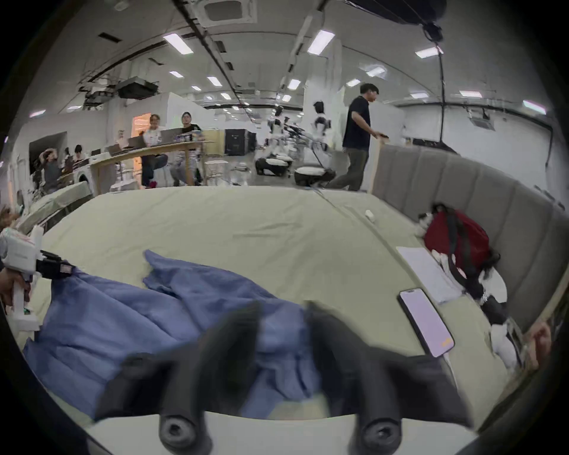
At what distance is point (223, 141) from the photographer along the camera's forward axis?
259.44 inches

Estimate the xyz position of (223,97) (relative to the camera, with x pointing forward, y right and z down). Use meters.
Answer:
(6.133, -2.945, -6.210)

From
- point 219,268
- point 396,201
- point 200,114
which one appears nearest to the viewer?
point 219,268

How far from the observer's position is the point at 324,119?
7.365ft

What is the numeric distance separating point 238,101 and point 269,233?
8.76 metres

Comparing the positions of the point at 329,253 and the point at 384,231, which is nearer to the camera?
the point at 329,253

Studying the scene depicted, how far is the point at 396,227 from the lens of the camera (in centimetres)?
54.8

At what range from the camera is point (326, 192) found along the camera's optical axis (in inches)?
35.17

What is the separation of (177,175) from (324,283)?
270.2 cm

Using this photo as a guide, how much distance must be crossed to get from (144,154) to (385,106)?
11.815 ft

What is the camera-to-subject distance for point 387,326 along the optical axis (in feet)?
0.71

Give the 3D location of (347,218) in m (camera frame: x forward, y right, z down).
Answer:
(0.587, 0.230, -0.034)

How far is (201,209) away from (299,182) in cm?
239.8

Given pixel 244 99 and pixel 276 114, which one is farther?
pixel 244 99

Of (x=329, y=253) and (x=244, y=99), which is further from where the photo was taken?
(x=244, y=99)

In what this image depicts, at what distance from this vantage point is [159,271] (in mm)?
254

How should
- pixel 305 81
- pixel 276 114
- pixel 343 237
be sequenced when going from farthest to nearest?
pixel 305 81, pixel 276 114, pixel 343 237

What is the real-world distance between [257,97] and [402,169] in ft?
27.87

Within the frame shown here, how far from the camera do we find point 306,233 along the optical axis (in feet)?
1.56

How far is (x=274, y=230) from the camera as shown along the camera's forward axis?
0.48m

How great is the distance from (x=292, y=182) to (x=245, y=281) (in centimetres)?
296.8

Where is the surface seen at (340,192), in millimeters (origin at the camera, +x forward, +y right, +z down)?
(903, 316, -196)

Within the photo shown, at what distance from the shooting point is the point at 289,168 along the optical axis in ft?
12.25
